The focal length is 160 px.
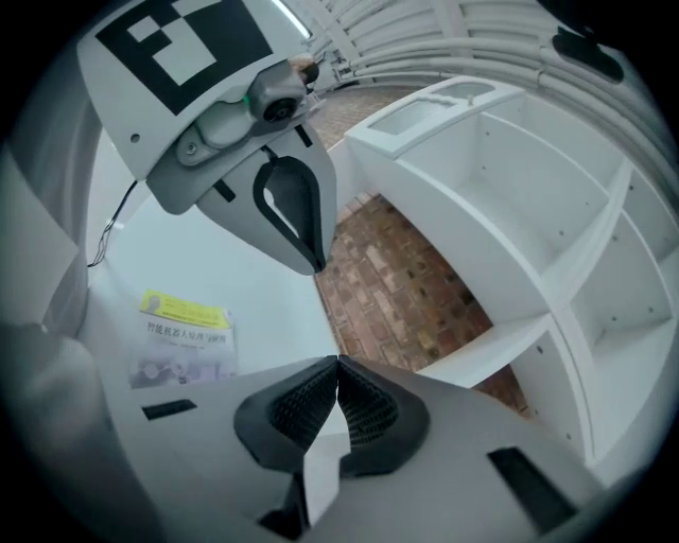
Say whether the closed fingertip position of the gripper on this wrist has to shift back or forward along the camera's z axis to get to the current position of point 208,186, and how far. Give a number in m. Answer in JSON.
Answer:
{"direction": "back", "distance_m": 0.043}

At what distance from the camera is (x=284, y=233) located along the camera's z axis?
0.105 metres

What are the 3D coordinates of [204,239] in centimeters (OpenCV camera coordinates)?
(-40.9, -10.5, 39.1)

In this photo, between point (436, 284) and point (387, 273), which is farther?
point (387, 273)

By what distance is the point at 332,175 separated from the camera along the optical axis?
11.6 centimetres

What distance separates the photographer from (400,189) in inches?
17.33

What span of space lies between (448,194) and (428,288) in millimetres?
356

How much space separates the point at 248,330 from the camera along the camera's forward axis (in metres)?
0.357

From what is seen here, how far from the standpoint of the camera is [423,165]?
1.151 feet

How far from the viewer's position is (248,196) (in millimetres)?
81

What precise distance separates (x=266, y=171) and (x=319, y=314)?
1.775ft

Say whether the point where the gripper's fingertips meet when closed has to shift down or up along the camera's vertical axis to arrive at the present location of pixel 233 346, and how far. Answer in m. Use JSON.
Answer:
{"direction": "down", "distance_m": 0.104}

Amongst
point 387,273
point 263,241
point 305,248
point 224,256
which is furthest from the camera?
point 387,273

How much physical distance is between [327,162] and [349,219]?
2.441 feet

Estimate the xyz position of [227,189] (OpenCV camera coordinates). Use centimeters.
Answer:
(-6.3, -4.7, 7.2)

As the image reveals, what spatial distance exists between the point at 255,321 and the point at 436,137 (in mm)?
651

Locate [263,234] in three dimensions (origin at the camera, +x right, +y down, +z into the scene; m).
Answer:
(-0.049, -0.025, 0.096)

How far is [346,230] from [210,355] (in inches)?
28.86

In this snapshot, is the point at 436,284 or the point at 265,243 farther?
the point at 436,284

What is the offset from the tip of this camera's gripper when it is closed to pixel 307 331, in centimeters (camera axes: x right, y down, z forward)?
(-11.4, 15.6, 45.2)

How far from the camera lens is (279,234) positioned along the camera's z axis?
10.2 cm

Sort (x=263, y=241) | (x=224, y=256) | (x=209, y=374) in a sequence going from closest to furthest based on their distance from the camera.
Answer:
(x=263, y=241)
(x=209, y=374)
(x=224, y=256)

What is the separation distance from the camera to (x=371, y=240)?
704 millimetres

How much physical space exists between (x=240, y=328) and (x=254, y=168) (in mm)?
376

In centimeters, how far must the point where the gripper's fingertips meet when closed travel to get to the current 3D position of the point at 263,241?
8.6

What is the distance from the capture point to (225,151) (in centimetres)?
6.0

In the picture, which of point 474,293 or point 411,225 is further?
point 411,225
